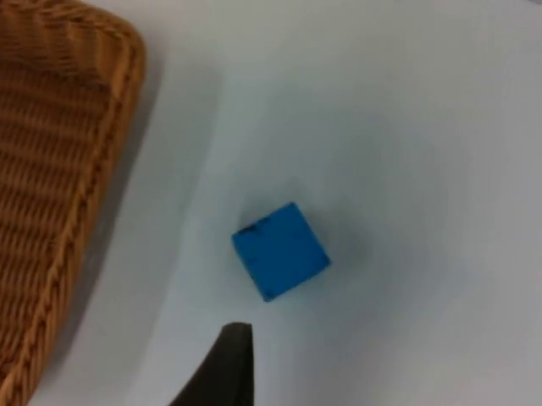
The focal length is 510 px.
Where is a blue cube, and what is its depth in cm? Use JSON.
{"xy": [280, 250], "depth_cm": 34.1}
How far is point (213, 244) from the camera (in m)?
0.391
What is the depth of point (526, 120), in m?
0.423
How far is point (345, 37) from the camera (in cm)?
43.4
